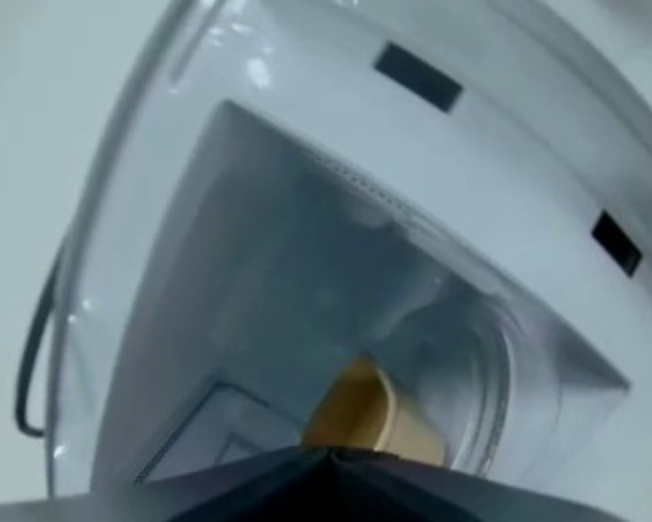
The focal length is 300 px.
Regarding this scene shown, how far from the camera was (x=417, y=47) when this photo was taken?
0.076m

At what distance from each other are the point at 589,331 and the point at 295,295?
0.346 m

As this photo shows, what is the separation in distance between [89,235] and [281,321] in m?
0.327

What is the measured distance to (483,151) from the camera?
0.273 feet

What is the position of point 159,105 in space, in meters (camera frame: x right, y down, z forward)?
(-0.055, -0.053, 0.090)

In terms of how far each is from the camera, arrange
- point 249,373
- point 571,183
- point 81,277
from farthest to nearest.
point 249,373 → point 81,277 → point 571,183

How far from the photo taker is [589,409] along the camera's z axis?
100 millimetres

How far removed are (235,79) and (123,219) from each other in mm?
61

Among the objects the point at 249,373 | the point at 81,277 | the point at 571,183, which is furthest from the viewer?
the point at 249,373

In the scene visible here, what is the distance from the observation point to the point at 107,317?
10.3 cm

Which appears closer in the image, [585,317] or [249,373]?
[585,317]

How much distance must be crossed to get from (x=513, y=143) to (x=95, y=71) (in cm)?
65.8

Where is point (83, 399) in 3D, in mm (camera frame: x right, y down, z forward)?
(-117, 63, 112)

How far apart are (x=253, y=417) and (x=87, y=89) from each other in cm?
63.2

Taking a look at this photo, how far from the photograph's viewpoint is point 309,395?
0.419m

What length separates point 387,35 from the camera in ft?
0.254

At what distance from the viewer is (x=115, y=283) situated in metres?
0.101

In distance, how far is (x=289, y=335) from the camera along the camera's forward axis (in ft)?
1.352

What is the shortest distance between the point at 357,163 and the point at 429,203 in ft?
0.081

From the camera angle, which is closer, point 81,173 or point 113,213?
point 113,213

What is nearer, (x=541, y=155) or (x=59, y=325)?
(x=541, y=155)

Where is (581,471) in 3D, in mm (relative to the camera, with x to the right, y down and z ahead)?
(121, 95, 95)

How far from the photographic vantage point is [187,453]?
28.2 centimetres
